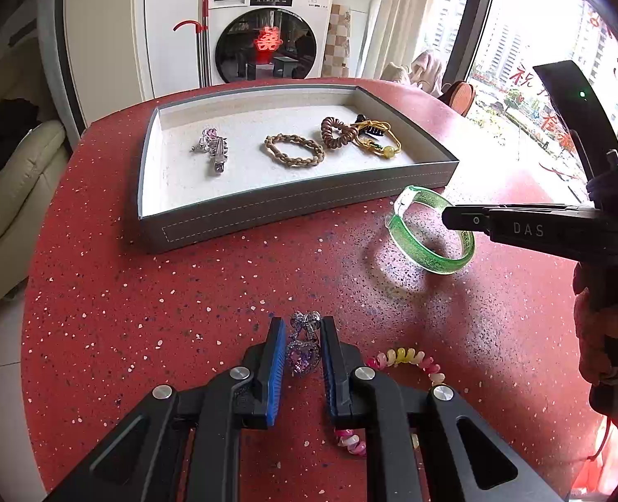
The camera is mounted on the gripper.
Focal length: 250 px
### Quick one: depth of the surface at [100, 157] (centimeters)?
23

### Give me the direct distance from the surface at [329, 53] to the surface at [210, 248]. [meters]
1.43

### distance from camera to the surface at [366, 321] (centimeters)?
15

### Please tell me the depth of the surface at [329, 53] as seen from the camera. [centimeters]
108

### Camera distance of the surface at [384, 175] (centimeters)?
19

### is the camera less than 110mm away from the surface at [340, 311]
no

